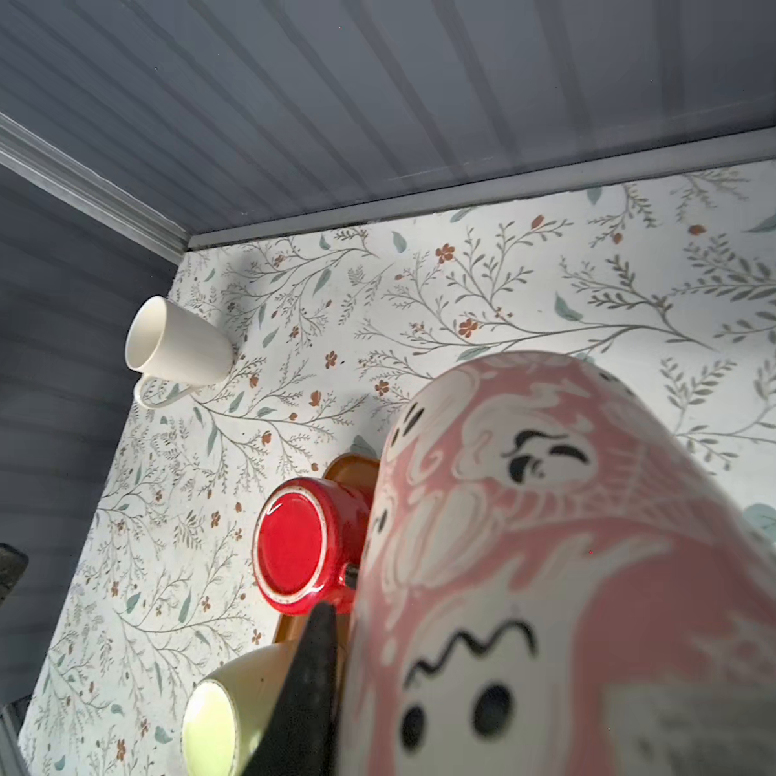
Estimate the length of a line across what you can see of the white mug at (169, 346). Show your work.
Actual size: about 10.1 cm
Edge pixels: (128, 366), (213, 326)
Size in the image = sqrt((213 - 128)^2 + (366 - 326)^2) = 94 px
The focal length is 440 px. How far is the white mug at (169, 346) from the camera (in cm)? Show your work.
Distance = focal length * actual size / size in the image = 440 * 10.1 / 94 = 47.3 cm
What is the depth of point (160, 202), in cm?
67.9
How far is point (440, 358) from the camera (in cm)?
36.3
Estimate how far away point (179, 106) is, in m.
0.443
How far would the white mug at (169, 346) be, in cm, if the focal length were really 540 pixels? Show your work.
Distance = focal length * actual size / size in the image = 540 * 10.1 / 94 = 58.0 cm
